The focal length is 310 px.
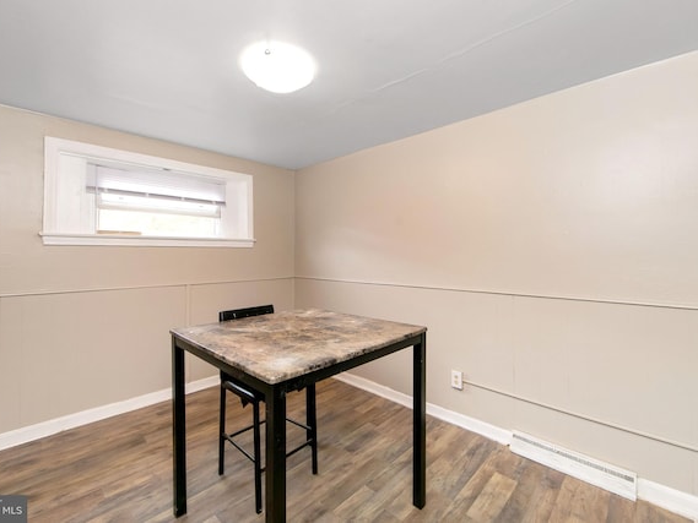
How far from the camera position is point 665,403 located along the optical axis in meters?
1.67

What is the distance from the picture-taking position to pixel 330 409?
2573 mm

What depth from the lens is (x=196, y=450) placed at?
197 centimetres

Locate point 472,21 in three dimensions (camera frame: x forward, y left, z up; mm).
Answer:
(1337, -515, 1005)

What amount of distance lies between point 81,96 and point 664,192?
329 cm

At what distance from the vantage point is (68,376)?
84.6 inches

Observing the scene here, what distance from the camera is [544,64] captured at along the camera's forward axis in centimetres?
166

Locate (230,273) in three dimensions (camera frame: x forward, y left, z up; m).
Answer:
(3.06, 1.19, -0.12)

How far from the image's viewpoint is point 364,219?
9.80 feet

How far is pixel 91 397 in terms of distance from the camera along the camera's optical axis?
224cm

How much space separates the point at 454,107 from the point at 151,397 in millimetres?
3210

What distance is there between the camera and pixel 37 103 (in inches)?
74.6

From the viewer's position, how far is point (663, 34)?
1.46 metres

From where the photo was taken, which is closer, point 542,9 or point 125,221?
point 542,9

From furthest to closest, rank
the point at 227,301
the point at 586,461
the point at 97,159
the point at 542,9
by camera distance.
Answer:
the point at 227,301 → the point at 97,159 → the point at 586,461 → the point at 542,9

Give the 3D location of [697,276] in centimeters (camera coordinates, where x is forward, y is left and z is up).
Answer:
(160, -168, -7)

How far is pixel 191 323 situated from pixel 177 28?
2253 mm

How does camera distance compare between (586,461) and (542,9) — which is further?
(586,461)

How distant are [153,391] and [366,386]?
6.03 ft

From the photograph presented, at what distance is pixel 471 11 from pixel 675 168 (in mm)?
1304

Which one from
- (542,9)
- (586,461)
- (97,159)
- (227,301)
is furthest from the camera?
(227,301)

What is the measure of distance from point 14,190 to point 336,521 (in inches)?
109

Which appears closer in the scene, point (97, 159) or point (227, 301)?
point (97, 159)
